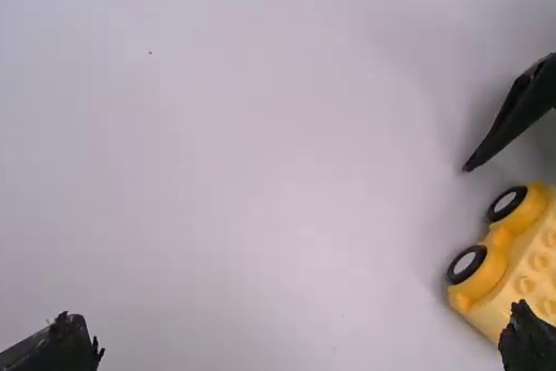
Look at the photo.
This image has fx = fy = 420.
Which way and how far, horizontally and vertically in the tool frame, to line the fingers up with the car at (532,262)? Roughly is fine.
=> Right by 0.13 meters / down by 0.06 meters.
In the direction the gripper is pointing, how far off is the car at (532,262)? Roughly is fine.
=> 0.11 meters.
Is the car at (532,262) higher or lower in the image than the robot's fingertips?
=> Higher.
